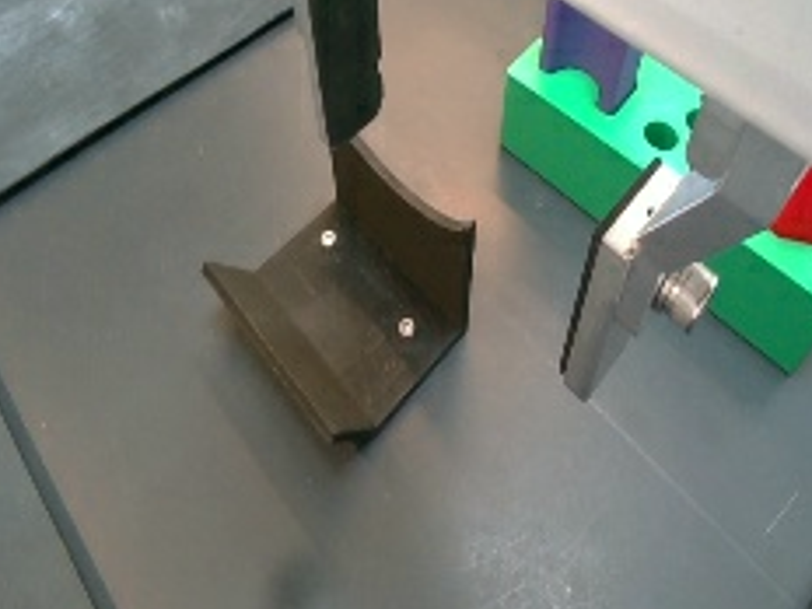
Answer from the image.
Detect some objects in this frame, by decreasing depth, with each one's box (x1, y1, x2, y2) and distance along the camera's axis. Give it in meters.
1. green block: [504, 42, 700, 220]; 0.372 m
2. black plastic bracket: [203, 140, 476, 441]; 0.346 m

